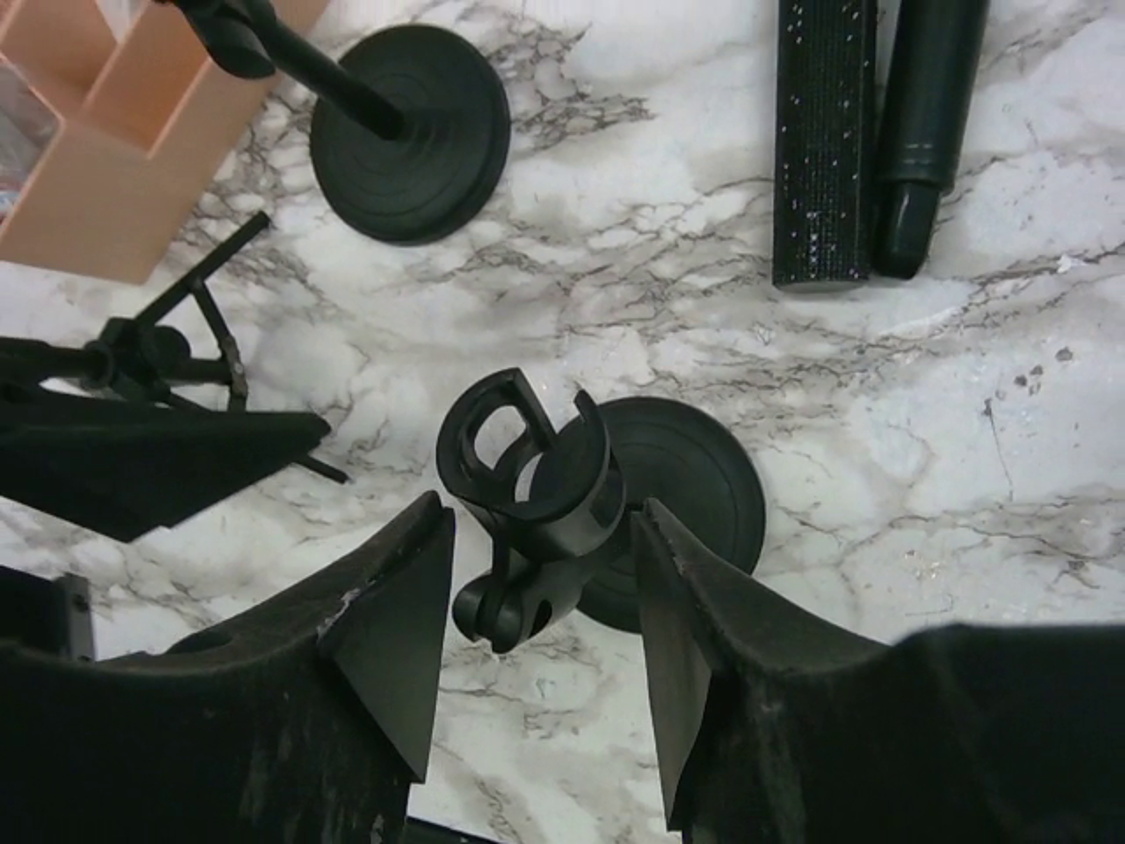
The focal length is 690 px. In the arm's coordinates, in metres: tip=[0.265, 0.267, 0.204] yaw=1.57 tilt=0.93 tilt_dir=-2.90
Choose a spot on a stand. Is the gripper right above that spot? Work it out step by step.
Stand: pixel (412, 122)
Spot straight below the gripper: (561, 511)
Offset right in the picture ≈ -0.125 m
Offset up in the picture ≈ 0.178 m
Picture right, in the arm's axes = (cos(yaw), sin(yaw)) = (cos(1.57), sin(1.57)) = (0.001, 1.000)
Picture up, in the arm's axes = (-sin(yaw), cos(yaw)) = (-1.000, 0.001)
Move = offset right × picture right + offset up × picture up = -0.125 × (0.001, 1.000) + 0.178 × (-1.000, 0.001) = (-0.178, -0.125) m
New position = tip + move = (0.265, 0.267) + (-0.178, -0.125) = (0.087, 0.142) m
Distance to move = √((-0.178)² + (-0.125)²) = 0.218 m
Lined up (within 0.02 m)? 0.218 ≥ 0.02, so no
